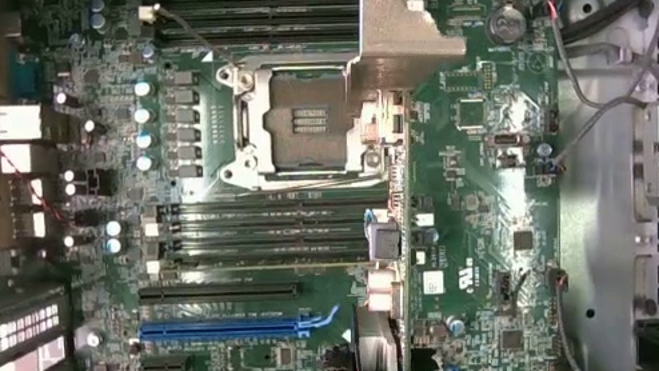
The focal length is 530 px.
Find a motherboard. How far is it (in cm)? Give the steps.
Location: (267, 183)
Endpoints: (18, 220), (556, 195)
Size in the image = √((556 − 18)² + (220 − 195)²) = 539 px
True size ≈ 30.1 cm
Depth = focal length × true size ÷ size in the image = 530 × 30.1 ÷ 539 = 29.6 cm
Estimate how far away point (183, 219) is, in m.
0.296
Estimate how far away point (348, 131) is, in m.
0.293
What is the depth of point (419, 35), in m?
0.114
